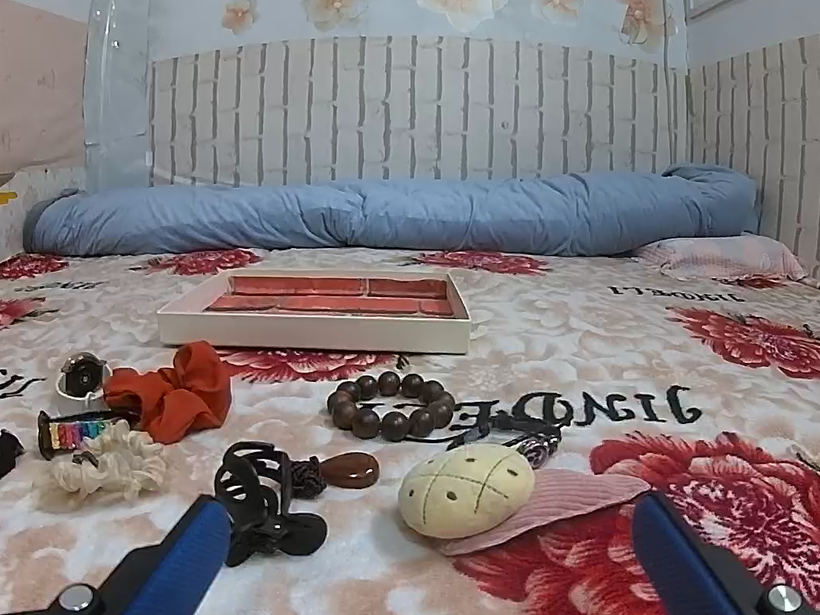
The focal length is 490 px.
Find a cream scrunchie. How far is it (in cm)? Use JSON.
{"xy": [129, 466], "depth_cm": 23.1}
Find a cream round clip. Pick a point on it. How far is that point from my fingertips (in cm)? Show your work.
Where the fingertips would meet: pixel (432, 486), depth ≈ 12.9 cm
Cream round clip: pixel (467, 490), depth ≈ 19.5 cm
Ahead = object depth - fingertip depth = 19.5 - 12.9 = 6.6 cm
Right of the fingertips ≈ 1.5 cm
Down from the fingertips ≈ 2.1 cm
Distance = √(ahead² + right² + down²) = √(6.6² + 1.5² + 2.1²) = 7.1 cm
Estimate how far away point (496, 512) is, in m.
0.191
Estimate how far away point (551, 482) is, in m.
0.225
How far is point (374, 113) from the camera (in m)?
1.377
